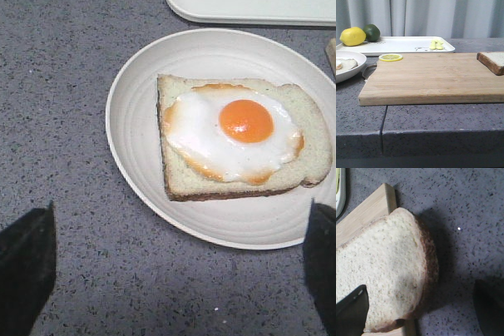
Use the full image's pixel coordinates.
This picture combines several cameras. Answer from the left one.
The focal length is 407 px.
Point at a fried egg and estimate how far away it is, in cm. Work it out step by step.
Position in the image: (235, 130)
Endpoints: (192, 88), (271, 174)
Size in pixels = sqrt((271 - 192)^2 + (174 - 88)^2) = 117 px
Actual size ≈ 9.0 cm
Distance from the camera = focal length * actual size / size in pixels = 407 * 9.0 / 117 = 31.3 cm
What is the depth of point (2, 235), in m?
0.09
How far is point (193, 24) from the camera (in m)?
0.40
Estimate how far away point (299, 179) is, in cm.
30.2
